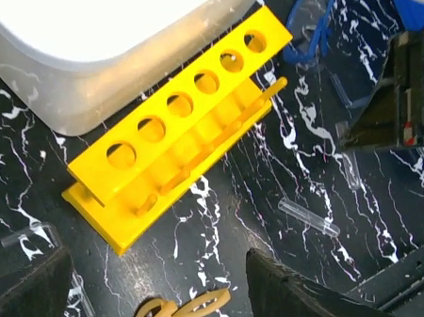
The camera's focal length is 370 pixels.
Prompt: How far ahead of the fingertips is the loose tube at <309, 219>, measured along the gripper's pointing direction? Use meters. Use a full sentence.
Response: The approach-axis offset between the TCP and the loose tube at <309, 219> is 0.169 m.

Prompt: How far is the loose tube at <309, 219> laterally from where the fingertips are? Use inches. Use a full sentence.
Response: With respect to the gripper tips, the lateral displacement of the loose tube at <309, 219> is 6.4 in right.

